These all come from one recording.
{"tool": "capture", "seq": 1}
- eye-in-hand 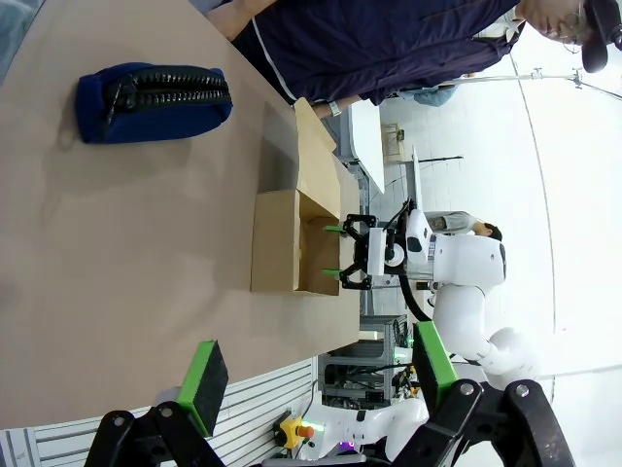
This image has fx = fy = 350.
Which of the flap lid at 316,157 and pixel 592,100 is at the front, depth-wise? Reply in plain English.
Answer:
Closer: the flap lid at 316,157
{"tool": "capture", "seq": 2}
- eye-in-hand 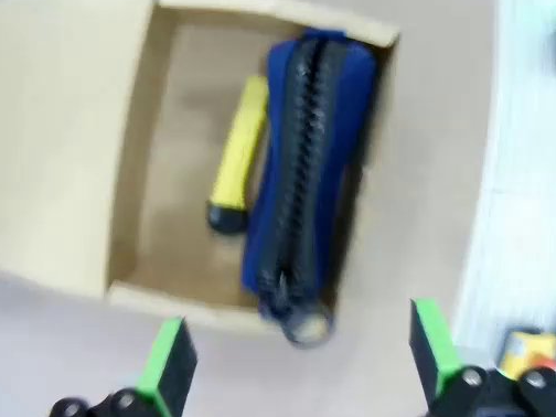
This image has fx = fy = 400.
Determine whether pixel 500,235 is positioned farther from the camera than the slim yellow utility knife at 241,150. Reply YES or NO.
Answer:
YES
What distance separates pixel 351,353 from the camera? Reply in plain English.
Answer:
Roughly 0.40 metres from the viewpoint.
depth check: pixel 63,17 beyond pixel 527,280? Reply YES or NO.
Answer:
NO
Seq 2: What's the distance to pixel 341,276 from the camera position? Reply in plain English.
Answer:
Depth: 0.31 metres.
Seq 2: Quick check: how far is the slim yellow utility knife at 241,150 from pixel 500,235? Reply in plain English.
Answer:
It comes to 0.42 metres.
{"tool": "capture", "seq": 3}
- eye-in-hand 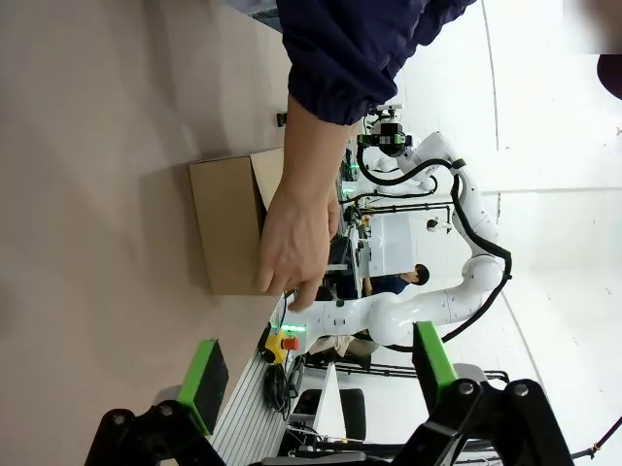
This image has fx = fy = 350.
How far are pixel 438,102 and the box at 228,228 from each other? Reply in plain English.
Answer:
That's roughly 3.90 metres.
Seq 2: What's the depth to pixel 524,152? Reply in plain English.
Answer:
0.51 metres.
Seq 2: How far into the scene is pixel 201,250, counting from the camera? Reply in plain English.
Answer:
Depth: 0.37 metres.
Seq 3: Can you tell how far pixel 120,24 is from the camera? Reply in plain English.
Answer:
0.27 metres, roughly.
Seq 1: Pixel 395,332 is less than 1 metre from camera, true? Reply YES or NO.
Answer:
NO
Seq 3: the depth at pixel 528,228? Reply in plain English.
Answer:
About 3.88 metres from the camera.
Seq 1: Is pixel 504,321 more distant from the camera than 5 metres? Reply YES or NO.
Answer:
NO
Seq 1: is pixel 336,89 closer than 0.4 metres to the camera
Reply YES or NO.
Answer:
NO
